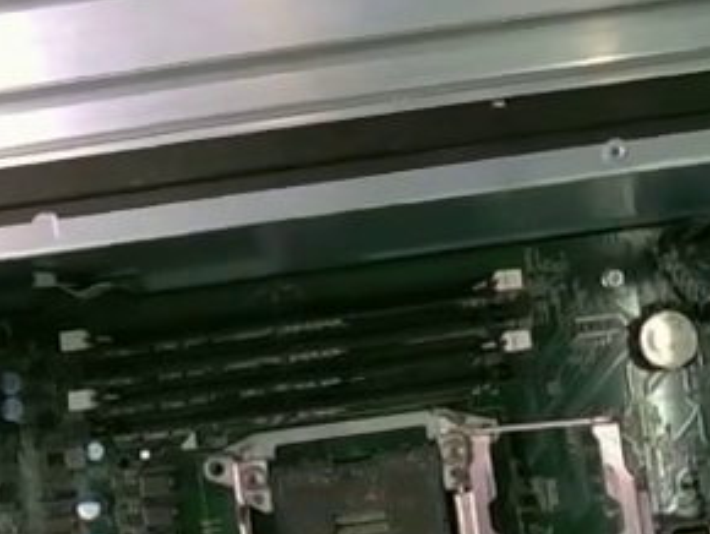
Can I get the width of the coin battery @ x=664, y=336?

0.9in.

